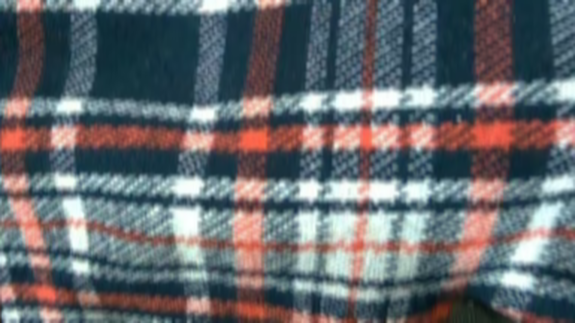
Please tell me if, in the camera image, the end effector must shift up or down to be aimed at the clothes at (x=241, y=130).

up

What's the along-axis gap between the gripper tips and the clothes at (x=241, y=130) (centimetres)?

about 0.5 cm

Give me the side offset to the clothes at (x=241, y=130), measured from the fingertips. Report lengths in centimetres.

0.1 cm right

